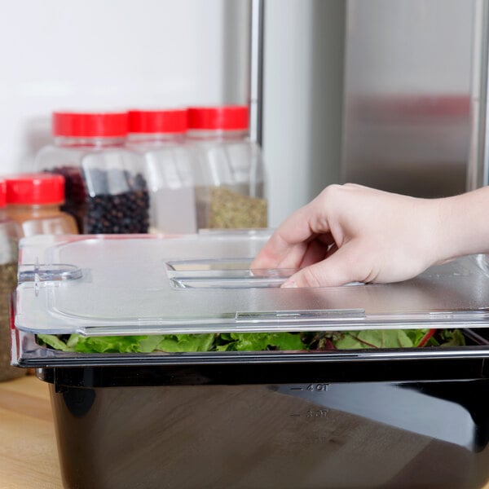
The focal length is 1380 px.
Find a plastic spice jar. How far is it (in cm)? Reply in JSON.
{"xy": [165, 168], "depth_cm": 137.1}
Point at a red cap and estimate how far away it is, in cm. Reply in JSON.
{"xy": [90, 125], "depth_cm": 127.0}
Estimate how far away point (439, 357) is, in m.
0.860
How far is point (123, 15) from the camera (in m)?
1.473
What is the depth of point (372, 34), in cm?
159.7
